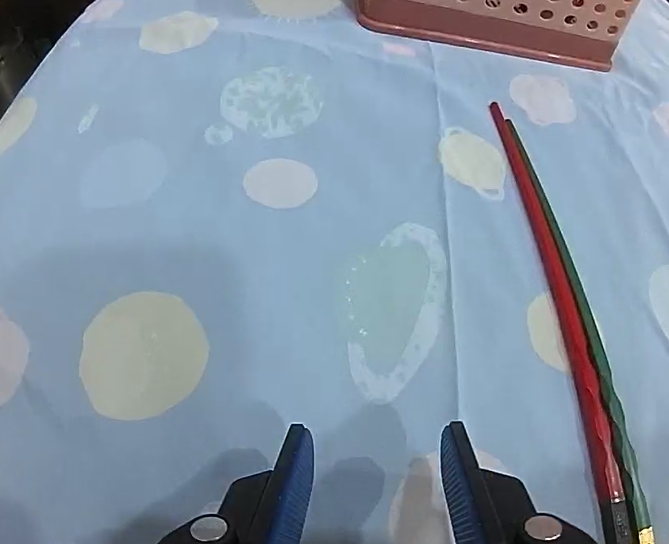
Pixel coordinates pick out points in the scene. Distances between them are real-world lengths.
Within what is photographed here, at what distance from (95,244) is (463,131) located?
17.4 cm

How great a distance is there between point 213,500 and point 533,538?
0.096m

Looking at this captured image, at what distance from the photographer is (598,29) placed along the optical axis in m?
0.266

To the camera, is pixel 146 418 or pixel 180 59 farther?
pixel 180 59

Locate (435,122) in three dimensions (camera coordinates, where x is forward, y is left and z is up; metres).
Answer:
(0.228, -0.048, 0.073)

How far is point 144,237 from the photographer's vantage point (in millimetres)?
180

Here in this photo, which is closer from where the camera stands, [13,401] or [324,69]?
[13,401]

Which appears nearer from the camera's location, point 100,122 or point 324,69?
point 100,122

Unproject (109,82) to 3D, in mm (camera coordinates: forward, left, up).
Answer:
(234, 124, 105)

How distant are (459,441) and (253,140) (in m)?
0.157

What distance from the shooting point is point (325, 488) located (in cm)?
13.5

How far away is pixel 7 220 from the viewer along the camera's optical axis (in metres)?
0.182

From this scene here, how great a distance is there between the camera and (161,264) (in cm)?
17.3

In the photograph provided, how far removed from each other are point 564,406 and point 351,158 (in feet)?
0.437

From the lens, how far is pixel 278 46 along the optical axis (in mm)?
254

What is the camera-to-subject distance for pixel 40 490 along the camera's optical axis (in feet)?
0.412

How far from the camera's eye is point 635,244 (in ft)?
0.645
